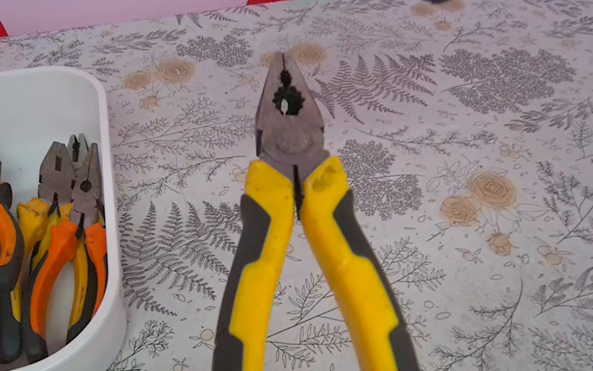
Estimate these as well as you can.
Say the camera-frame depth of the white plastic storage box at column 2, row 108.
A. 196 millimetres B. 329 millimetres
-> B.
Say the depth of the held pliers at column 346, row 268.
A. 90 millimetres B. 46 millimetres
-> A.
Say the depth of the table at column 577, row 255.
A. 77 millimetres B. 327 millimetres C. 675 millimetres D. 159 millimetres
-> B.
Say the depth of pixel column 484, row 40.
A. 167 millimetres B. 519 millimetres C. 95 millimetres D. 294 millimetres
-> B.
